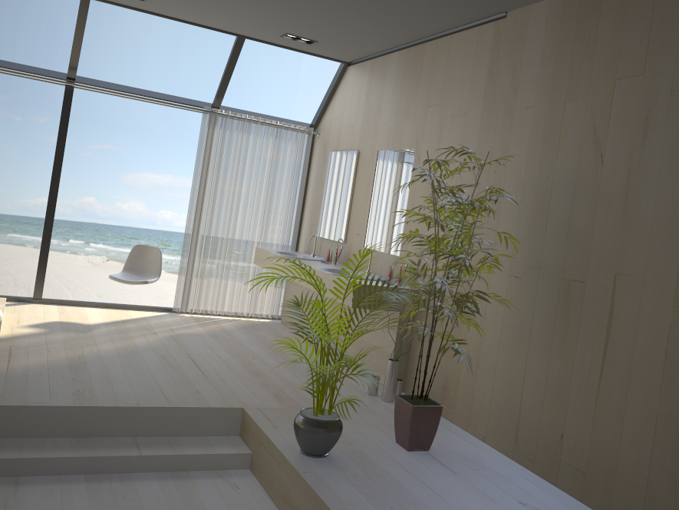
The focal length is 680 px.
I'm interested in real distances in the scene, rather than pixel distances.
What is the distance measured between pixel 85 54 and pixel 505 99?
13.9 metres

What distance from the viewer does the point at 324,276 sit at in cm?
539

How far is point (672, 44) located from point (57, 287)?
15.4 m

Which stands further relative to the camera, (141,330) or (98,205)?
(98,205)

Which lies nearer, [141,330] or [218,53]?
[141,330]

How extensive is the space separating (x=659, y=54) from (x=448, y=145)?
184 cm

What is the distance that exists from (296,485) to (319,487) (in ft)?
0.62

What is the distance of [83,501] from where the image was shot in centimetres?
334

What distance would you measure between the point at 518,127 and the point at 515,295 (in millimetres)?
1056

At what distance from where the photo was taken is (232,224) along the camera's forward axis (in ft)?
23.1

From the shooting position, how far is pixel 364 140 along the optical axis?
6.21 meters

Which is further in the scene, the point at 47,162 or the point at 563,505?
the point at 47,162

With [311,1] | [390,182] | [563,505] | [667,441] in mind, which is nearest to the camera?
[667,441]

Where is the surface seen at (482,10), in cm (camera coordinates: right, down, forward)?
(97, -165, 447)

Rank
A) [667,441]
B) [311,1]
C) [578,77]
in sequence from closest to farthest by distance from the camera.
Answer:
[667,441] < [578,77] < [311,1]

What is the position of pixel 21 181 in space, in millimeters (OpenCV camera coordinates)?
(-7198, -1670, 15535)

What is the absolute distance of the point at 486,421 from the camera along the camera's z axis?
423cm

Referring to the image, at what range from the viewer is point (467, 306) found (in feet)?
12.3

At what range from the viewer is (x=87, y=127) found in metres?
16.0

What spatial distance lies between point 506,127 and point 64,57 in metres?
14.0

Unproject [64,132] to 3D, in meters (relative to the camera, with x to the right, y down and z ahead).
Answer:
(-2.57, -1.15, 6.36)

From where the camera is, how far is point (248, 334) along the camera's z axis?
6.45m

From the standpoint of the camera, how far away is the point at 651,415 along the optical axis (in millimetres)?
3146
